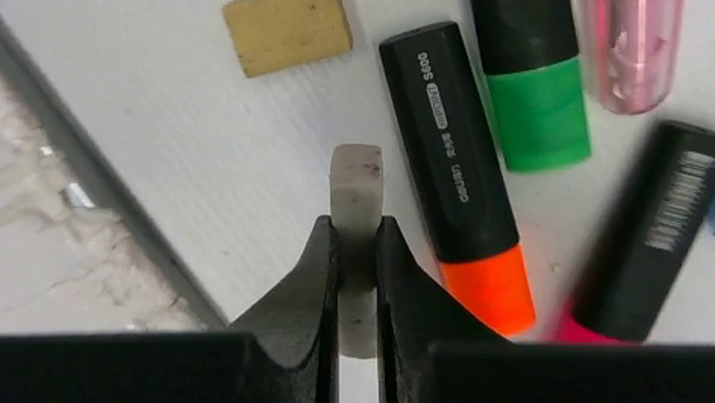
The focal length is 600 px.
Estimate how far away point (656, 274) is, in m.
0.19
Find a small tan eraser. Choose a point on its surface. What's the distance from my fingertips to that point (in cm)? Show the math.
Where the fingertips would meet: at (360, 214), depth ~ 14.9 cm
Small tan eraser: at (288, 26), depth ~ 16.5 cm
Forward = object depth - fingertip depth = 16.5 - 14.9 = 1.6 cm
Right of the fingertips ~ -2.0 cm
Down from the fingertips ~ -5.0 cm
Straight-line distance = sqrt(forward**2 + right**2 + down**2) = sqrt(1.6**2 + (-2.0)**2 + (-5.0)**2) = 5.6 cm
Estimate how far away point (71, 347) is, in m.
0.03
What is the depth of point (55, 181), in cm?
19.3
